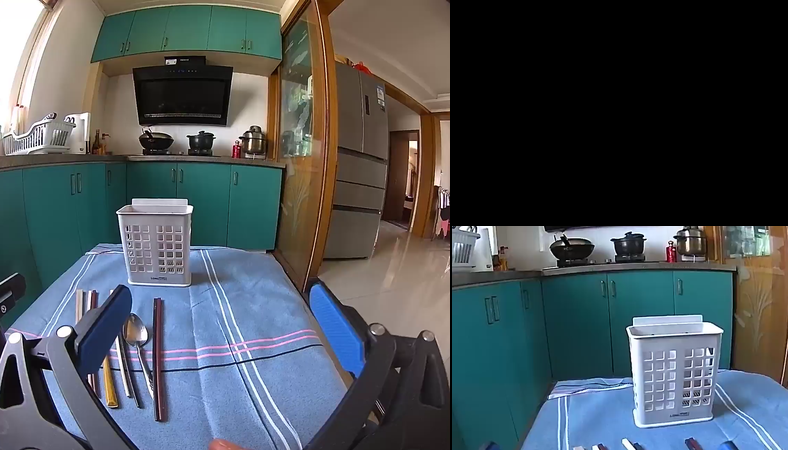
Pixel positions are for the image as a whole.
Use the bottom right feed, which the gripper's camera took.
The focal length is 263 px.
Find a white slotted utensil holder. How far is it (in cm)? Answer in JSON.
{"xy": [674, 376], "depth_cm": 39.5}
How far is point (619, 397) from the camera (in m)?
0.520
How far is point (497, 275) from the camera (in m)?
0.955
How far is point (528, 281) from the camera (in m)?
1.349
